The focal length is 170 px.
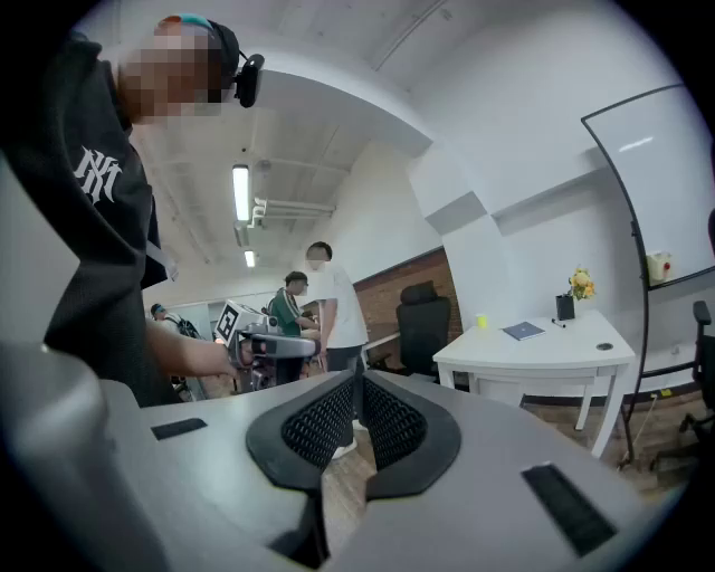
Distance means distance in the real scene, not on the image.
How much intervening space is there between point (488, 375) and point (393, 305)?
4.846 feet

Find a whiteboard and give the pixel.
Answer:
(658,189)

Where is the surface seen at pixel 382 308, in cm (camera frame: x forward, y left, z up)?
(216.4, -29.2, -27.9)

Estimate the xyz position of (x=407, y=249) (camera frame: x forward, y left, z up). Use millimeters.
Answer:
(1574, -454, 366)

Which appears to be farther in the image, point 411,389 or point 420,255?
point 420,255

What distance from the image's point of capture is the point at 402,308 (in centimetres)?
144.1

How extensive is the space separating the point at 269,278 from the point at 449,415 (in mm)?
5366

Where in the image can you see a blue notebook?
[523,330]

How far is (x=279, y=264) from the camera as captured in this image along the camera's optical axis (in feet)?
15.732

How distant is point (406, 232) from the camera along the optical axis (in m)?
1.557

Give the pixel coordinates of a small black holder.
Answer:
[565, 306]

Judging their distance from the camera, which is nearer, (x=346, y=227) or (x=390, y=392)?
(x=390, y=392)

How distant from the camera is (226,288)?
4.125 m

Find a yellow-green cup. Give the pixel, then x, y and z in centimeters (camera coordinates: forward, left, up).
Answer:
(483, 320), at (92.3, -78.0, -20.7)

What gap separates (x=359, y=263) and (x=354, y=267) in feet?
0.408

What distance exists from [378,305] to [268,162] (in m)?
2.203

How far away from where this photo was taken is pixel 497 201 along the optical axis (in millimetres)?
831

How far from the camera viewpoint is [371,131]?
0.863 meters

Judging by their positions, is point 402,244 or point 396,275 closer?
point 402,244

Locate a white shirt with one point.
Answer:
[330,296]

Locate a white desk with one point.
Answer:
(537, 349)

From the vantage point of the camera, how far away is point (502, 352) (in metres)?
0.540

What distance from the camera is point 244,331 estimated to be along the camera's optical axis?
0.226m
